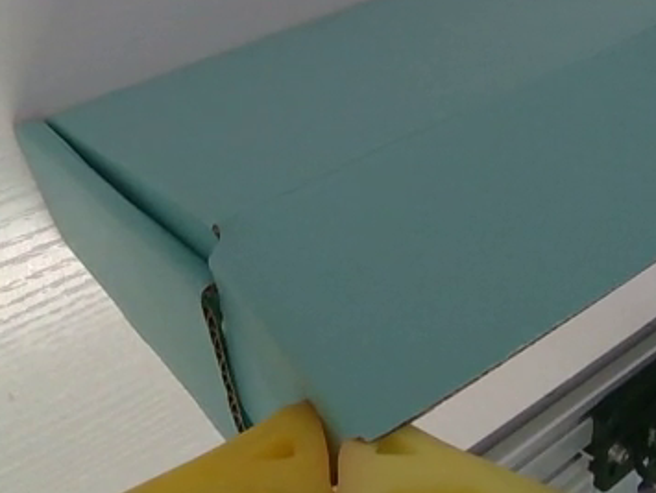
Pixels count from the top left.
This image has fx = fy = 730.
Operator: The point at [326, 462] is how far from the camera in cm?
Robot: 7.8
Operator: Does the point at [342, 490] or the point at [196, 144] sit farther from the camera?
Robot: point at [196, 144]
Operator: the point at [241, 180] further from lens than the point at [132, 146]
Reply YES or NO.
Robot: NO
